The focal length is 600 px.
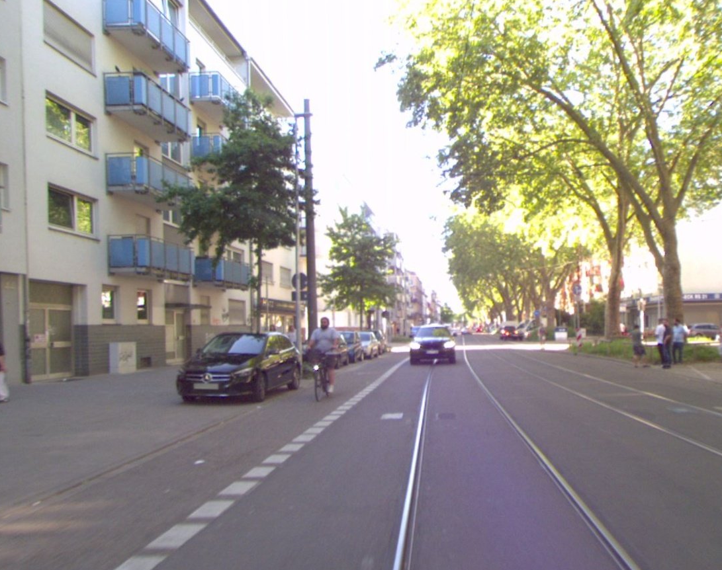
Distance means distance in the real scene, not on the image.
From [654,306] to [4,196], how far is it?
54670 millimetres

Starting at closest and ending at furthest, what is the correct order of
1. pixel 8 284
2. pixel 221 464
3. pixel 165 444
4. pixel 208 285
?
pixel 221 464, pixel 165 444, pixel 8 284, pixel 208 285

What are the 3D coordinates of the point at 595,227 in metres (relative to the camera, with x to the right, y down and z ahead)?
(18.67, -4.45, 45.96)

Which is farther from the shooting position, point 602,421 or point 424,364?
point 424,364

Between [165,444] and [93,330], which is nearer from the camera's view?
[165,444]

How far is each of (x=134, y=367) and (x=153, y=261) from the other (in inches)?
152

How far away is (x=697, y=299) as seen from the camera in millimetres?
52013

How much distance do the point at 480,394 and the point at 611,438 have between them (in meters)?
6.45

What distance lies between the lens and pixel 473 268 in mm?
67640

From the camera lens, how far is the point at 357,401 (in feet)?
46.2

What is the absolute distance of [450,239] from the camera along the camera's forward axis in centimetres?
6058

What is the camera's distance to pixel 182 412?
41.5 ft

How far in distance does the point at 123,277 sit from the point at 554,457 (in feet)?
61.5

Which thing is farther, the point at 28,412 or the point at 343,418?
the point at 28,412

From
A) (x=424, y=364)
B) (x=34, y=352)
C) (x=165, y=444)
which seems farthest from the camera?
(x=424, y=364)

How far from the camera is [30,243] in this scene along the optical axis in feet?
59.7

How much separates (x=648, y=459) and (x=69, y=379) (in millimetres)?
18205

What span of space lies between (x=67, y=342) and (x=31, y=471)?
1334cm

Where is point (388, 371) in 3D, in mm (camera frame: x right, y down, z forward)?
(1205, 3391, 22861)

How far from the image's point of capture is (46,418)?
40.2ft

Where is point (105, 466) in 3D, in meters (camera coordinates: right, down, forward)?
(-3.17, 2.34, 7.95)

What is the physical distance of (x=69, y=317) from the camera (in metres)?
20.5

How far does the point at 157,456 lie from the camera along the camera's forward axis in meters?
8.49
